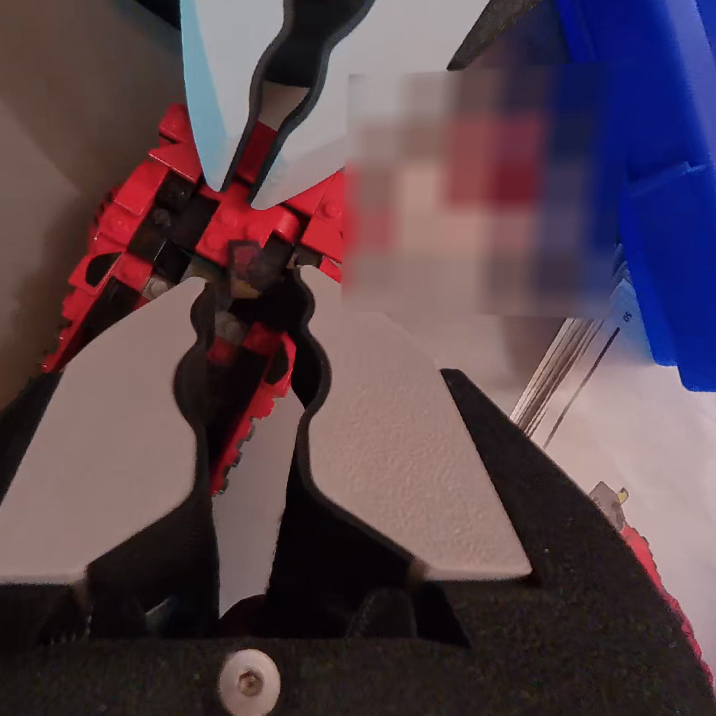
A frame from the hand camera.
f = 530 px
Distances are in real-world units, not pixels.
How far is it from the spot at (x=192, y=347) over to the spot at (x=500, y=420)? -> ~5.5 centimetres
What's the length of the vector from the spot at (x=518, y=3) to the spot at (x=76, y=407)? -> ~11.6 centimetres
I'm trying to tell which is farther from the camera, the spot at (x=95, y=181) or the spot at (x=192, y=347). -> the spot at (x=95, y=181)
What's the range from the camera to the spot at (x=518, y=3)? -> ~11.0 centimetres
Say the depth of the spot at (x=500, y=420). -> ~9.1 centimetres
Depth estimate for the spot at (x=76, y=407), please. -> ~8.0 centimetres
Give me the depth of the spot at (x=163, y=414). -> ~8.1 centimetres
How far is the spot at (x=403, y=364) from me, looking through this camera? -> ~10.0 centimetres
